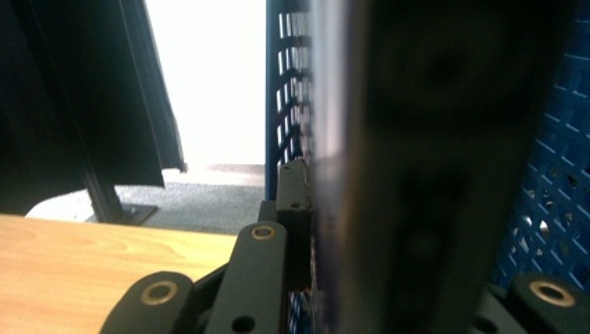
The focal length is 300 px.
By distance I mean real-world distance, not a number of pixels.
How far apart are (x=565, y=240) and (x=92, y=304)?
0.399m

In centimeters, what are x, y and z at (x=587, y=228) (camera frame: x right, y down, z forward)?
(16.0, 3.3, 16.3)

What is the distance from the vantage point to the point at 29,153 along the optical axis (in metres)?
1.198

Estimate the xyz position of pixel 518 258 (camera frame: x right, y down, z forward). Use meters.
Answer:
(0.165, 0.066, 0.219)

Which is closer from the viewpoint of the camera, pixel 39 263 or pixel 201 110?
pixel 39 263

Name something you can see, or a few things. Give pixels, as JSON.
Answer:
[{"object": "dark flat book", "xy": [432, 160]}]

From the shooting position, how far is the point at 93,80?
1.218 metres

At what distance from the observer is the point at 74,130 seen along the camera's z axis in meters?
1.250

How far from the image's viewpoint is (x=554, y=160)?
18.6 centimetres

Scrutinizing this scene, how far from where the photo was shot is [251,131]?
69.53 inches

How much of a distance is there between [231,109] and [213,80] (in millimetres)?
184

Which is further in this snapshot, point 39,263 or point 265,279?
point 39,263

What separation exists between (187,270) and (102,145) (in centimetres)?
126.9

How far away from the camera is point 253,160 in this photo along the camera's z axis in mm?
1858

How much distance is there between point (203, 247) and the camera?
374 millimetres

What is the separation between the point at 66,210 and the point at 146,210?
1.200ft

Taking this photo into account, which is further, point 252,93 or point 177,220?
point 252,93

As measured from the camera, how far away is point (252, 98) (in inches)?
65.86
